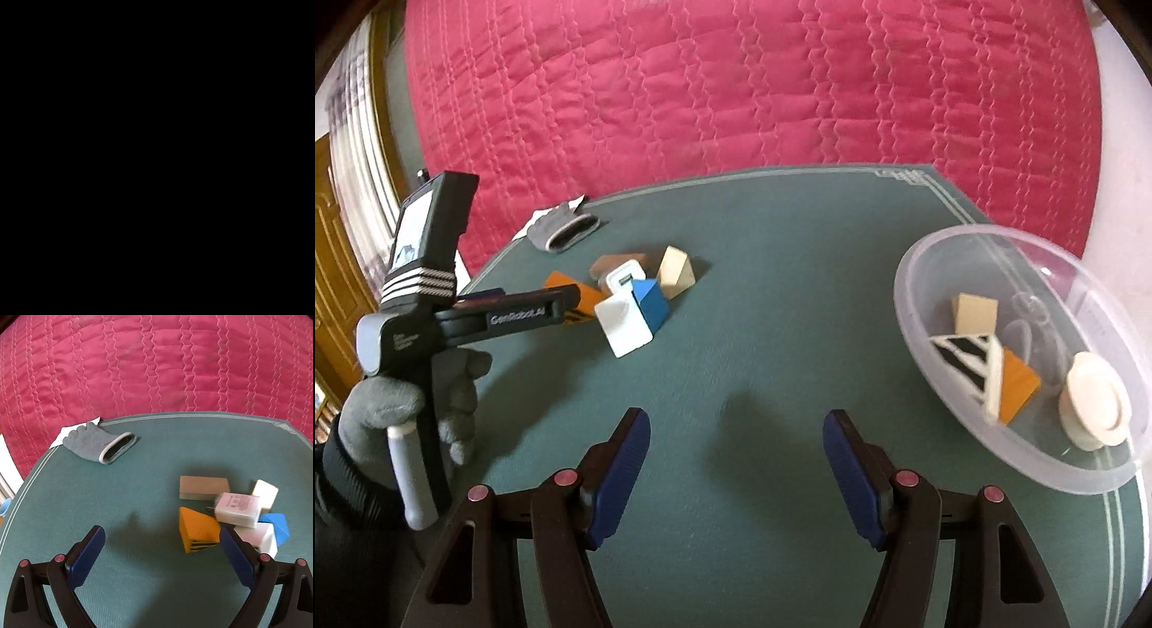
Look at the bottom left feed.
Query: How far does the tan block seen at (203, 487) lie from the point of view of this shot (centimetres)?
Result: approximately 16.8 cm
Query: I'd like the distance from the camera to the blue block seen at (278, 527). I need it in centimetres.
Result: approximately 10.7 cm
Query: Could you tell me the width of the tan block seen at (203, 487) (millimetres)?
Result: approximately 29 mm
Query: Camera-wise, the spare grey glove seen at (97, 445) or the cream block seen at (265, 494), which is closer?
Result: the cream block
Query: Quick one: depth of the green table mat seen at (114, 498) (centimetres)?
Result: approximately 18.5 cm
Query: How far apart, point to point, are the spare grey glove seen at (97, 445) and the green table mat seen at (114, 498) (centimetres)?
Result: approximately 12.7 cm
